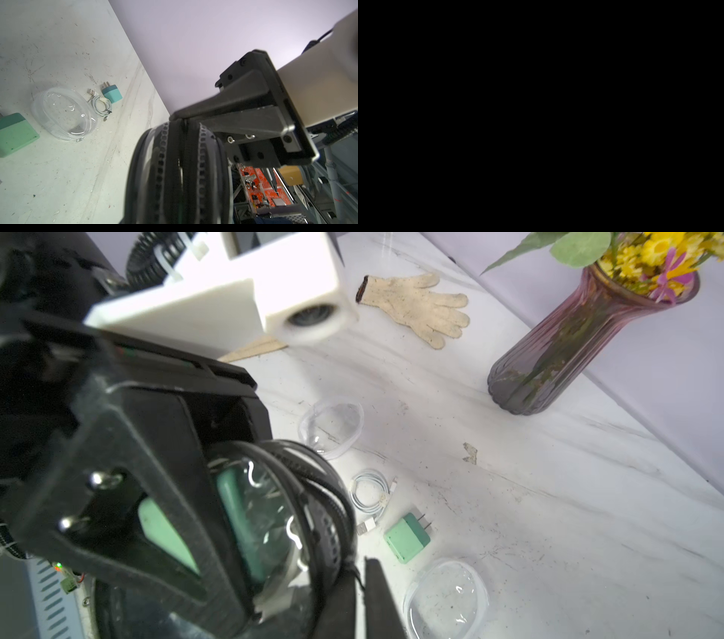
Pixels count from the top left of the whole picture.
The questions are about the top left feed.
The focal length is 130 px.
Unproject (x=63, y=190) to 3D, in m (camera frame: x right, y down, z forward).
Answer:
(-0.200, 0.132, 0.223)

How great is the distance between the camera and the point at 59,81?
0.931ft

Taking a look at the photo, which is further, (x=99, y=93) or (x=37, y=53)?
(x=99, y=93)

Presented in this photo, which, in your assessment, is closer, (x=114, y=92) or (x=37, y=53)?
(x=37, y=53)

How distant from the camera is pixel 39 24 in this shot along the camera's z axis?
0.287 metres

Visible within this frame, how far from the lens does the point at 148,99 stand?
1.964ft

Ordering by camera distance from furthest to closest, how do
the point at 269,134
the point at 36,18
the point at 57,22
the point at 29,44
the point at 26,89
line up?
the point at 57,22
the point at 36,18
the point at 29,44
the point at 26,89
the point at 269,134

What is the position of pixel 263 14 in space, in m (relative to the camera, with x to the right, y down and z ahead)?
(0.380, -0.391, 0.547)

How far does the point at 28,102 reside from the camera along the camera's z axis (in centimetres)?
22.4

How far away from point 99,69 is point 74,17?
0.522 ft

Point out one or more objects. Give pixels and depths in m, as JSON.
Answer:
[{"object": "light blue charger", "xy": [112, 93], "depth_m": 0.373}]

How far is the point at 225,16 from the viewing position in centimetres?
57.7

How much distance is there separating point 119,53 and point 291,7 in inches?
28.91

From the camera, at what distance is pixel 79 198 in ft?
0.782

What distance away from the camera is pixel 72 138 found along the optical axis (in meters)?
0.256

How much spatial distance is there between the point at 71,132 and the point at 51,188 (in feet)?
0.317

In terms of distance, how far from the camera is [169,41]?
661mm

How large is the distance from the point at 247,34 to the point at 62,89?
71.5 cm
